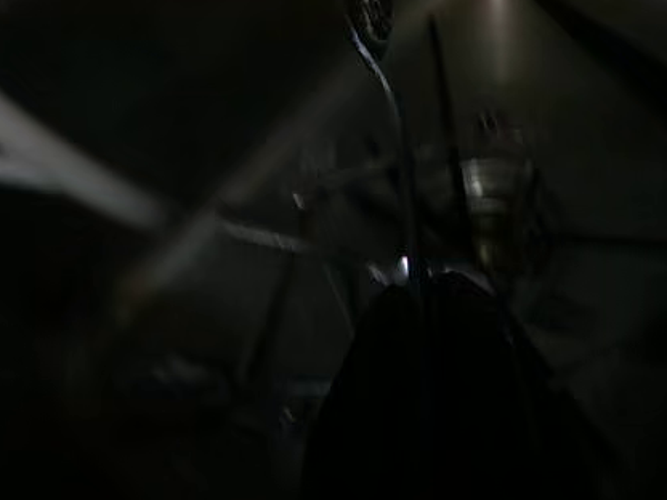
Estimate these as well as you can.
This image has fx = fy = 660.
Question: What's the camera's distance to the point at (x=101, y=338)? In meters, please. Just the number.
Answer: 0.398

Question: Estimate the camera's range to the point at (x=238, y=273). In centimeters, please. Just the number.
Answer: 42.0

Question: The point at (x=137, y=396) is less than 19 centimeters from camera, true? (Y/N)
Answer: N

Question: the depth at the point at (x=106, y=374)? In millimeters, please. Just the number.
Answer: 390

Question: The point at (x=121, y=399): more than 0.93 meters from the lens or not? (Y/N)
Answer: N

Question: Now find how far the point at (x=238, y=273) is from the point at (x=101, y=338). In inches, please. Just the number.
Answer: 3.5

